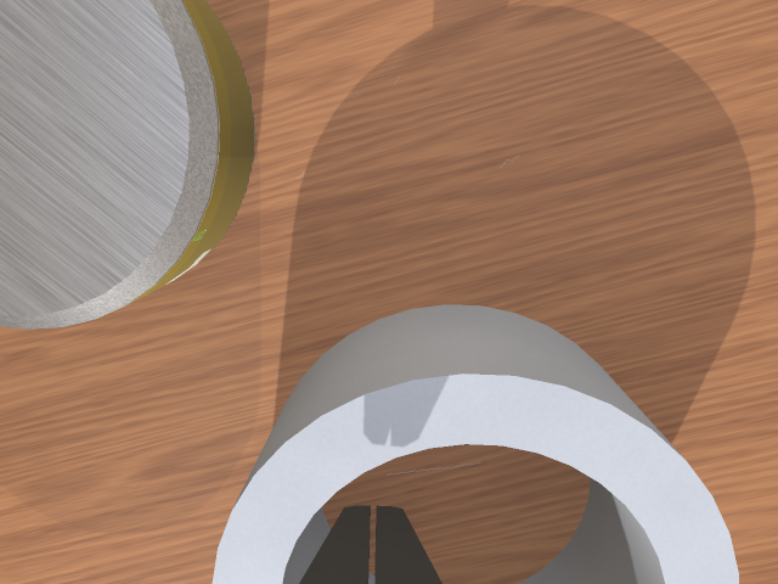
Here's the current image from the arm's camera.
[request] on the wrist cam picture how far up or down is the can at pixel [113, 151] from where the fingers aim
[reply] Up 2.4 inches.
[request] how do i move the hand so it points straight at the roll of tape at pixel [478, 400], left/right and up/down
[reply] Right 0.7 inches, then up 0.7 inches.
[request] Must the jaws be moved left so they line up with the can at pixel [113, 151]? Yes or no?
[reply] Yes.
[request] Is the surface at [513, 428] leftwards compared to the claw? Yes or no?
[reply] No.
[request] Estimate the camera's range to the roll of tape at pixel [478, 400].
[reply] ~4.0 inches.
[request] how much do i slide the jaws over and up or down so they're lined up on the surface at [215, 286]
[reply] Left 1.6 inches, then up 1.1 inches.
